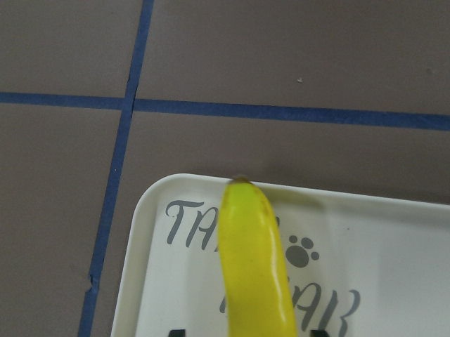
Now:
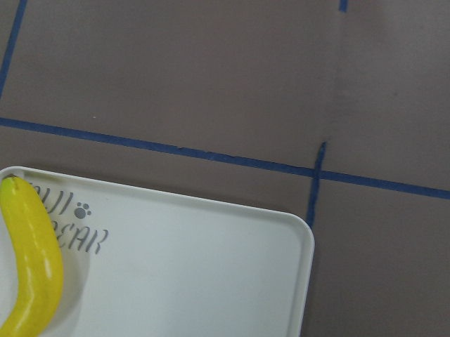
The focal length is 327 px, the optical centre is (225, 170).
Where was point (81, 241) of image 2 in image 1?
[306, 311]
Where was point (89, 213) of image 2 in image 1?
[315, 256]
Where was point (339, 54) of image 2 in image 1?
out of view
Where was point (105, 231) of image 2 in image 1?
[354, 293]
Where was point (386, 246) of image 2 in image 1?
out of view
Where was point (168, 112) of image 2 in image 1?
[448, 53]
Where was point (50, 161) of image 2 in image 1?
[232, 164]
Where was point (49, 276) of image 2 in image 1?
out of view
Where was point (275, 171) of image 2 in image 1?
out of view
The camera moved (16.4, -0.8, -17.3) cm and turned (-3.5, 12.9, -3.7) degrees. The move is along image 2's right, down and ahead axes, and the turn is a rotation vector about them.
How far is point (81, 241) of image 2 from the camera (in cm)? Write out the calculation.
In image 1: (306, 311)
Lens distortion: small
With the camera's turn undone = (306, 311) rotated by (3.5, -12.9, 3.7) degrees = (222, 287)
Shift in x = 222 - 81 = 141 px
Pixels from centre = 222 - 225 = -3 px
Depth = (focal length × move right - pixels from centre × move ahead) / shift = (327 × 16.4 - (-3) × (-17.3)) / 141 = (5362.8 - 51.9) / 141 = 5310.9 / 141 = 37.7 cm
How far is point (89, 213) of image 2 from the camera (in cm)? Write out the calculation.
In image 1: (315, 256)
Lens distortion: small
With the camera's turn undone = (315, 256) rotated by (3.5, -12.9, 3.7) degrees = (234, 235)
Shift in x = 234 - 89 = 145 px
Pixels from centre = 234 - 225 = 9 px
Depth = (focal length × move right - pixels from centre × move ahead) / shift = (327 × 16.4 - 9 × (-17.3)) / 145 = (5362.8 - (-155.7)) / 145 = 5518.5 / 145 = 38.1 cm
